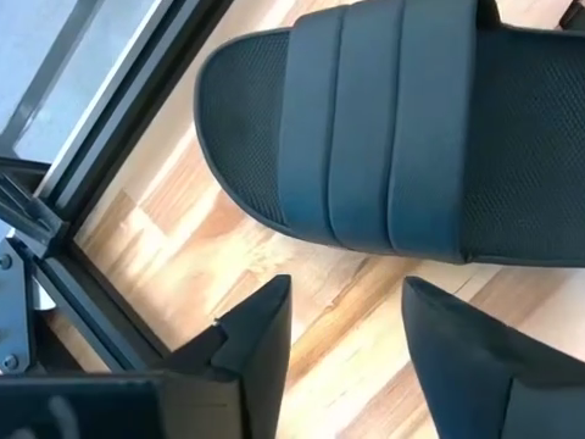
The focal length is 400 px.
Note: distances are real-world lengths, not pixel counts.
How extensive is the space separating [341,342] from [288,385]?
38 mm

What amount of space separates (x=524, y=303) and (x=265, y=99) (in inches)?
5.49

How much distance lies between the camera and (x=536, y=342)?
66 millimetres

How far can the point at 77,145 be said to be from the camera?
225 millimetres

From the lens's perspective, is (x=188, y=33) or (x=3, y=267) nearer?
(x=188, y=33)

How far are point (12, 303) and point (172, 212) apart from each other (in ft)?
0.36

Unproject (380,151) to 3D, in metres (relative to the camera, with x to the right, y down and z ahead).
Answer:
(0.028, -0.022, 0.125)

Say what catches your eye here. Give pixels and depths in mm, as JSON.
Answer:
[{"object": "dark slide", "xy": [443, 134], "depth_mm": 114}]

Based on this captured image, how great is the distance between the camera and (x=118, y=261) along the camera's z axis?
0.769ft

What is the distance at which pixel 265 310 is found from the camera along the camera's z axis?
82mm

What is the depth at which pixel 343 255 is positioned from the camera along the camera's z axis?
0.19 metres

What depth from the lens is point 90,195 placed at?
0.24m

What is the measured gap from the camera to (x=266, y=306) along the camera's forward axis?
8.5 centimetres

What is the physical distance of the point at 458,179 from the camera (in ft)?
0.37

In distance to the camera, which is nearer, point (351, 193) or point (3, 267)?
point (351, 193)

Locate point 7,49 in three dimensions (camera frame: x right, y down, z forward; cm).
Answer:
(-105.2, -62.9, 150.6)

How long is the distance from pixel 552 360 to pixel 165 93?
0.698ft

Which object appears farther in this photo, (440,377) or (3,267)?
(3,267)
